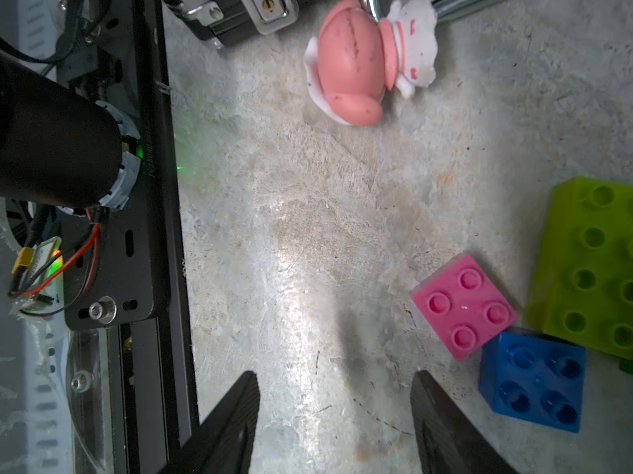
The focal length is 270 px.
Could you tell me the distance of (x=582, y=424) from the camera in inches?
4.60

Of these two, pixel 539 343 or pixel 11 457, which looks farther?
pixel 11 457

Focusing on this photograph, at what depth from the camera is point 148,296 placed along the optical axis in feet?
0.534

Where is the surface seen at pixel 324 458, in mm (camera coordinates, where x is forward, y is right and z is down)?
(142, 5, 109)

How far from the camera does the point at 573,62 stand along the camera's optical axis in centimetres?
12.6

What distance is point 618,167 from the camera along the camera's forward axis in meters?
0.117

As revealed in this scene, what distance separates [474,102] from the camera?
13.6 centimetres

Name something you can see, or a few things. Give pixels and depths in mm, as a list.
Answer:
- lime oblong brick (600,262): 100 mm
- pink-and-white figurine (357,62): 118 mm
- blue square brick (533,381): 104 mm
- pink square brick (463,306): 111 mm

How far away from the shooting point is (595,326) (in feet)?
0.325

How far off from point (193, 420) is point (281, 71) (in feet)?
0.681

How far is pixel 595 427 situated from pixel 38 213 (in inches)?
12.18

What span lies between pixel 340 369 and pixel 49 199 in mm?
171

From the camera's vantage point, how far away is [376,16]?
0.446 ft

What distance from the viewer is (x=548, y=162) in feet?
0.410

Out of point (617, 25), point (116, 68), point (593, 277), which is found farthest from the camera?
point (116, 68)

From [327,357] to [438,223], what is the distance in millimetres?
89

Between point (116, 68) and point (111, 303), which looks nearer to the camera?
point (111, 303)

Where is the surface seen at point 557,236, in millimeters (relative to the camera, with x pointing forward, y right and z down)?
(110, 105, 0)
